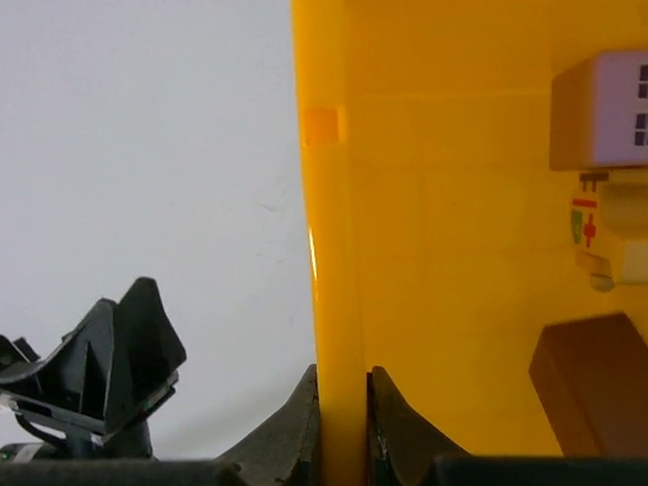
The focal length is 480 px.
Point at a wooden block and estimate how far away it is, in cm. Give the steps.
Location: (626, 108)
Edges: (627, 50), (627, 168)
Size in pixels = 168 − 50 = 118 px
Actual size ≈ 4.1 cm
Distance from the camera = focal length × actual size ÷ size in pixels = 480 × 4.1 ÷ 118 = 16.7 cm
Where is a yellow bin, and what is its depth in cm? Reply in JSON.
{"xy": [444, 247], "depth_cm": 20.7}
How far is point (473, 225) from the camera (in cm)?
20.6
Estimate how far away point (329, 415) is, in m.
0.101
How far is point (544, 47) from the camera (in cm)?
18.1
